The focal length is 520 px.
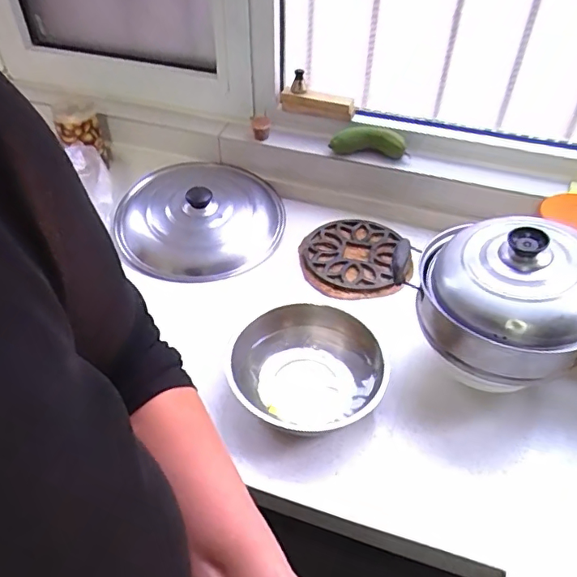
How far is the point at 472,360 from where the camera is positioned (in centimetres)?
62.2

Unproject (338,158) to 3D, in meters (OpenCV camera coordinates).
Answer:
(0.095, -0.249, 1.001)

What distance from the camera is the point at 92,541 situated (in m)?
0.23

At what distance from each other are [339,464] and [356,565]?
0.14 meters

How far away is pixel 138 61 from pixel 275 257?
51.1cm

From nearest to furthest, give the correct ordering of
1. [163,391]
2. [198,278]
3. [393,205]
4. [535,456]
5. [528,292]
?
1. [163,391]
2. [528,292]
3. [535,456]
4. [198,278]
5. [393,205]

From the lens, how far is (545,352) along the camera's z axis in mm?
584

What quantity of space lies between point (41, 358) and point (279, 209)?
82.2 centimetres

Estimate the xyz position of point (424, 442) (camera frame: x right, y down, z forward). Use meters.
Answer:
(0.175, 0.199, 0.673)

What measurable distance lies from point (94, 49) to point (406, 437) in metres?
0.98

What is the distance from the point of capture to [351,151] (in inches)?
39.26

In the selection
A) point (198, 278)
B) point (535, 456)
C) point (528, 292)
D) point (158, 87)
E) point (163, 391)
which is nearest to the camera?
point (163, 391)

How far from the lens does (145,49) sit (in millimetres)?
1044

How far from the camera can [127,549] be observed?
0.24 metres

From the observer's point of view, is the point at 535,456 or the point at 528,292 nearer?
the point at 528,292

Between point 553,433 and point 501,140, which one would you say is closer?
point 553,433

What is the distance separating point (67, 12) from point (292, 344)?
806 millimetres

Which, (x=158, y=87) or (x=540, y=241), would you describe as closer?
(x=540, y=241)

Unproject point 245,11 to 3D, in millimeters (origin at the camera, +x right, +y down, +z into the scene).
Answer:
(-72, -458, 866)

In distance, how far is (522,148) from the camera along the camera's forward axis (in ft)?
3.30

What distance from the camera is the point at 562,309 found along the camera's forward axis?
0.58 metres

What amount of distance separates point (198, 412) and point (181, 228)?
58.5 centimetres

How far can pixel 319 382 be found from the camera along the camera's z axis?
0.71m
